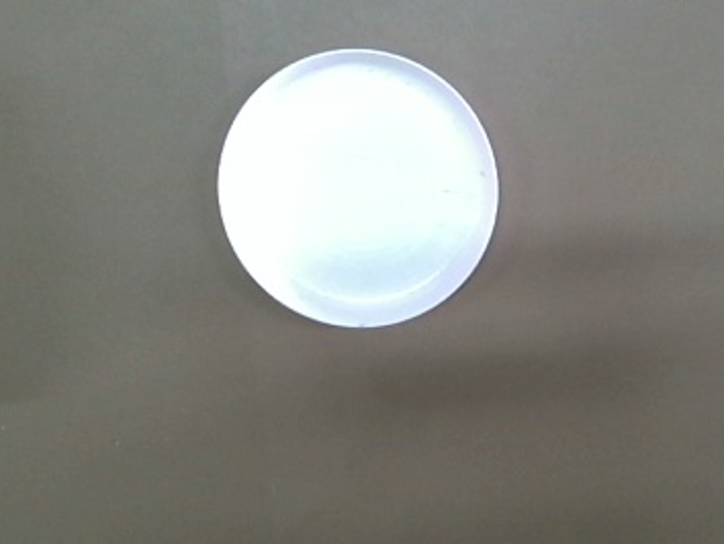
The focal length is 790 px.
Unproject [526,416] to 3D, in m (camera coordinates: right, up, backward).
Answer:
(0.121, -0.106, -0.571)

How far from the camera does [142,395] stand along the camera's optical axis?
595 millimetres

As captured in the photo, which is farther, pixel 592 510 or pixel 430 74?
pixel 592 510

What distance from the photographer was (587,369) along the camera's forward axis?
22.03 inches

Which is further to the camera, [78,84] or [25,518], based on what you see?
[25,518]

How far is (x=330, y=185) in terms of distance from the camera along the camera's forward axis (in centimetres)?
54.6

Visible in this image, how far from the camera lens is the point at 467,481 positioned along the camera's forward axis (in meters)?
0.587

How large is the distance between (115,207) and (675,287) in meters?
0.395

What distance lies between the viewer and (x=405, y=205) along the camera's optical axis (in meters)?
0.543

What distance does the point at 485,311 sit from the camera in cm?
55.7

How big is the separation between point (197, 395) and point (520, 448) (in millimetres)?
240

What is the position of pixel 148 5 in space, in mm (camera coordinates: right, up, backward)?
(-137, 173, -534)

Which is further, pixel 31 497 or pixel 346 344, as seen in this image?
pixel 31 497

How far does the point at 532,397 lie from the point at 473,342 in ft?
0.200

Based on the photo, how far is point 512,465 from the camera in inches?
22.85

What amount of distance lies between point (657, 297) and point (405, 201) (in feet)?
0.627

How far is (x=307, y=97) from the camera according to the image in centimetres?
53.3
